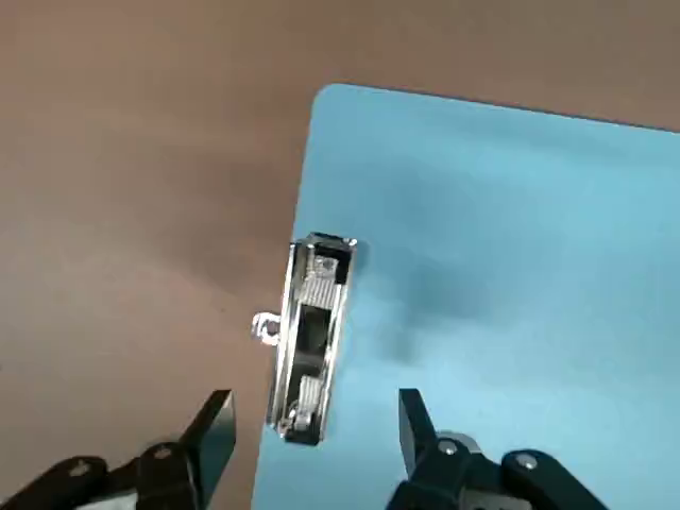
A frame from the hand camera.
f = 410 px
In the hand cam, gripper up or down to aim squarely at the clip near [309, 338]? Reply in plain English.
In the camera picture, the jaws need to travel toward the clip near [309, 338] by going up.
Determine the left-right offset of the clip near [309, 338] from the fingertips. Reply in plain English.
In the left-right direction, the clip near [309, 338] is displaced from the claw by 0.5 centimetres to the left.
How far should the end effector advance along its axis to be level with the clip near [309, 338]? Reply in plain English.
Measured along the approach axis, the fingertips are short of the clip near [309, 338] by 2.1 centimetres.
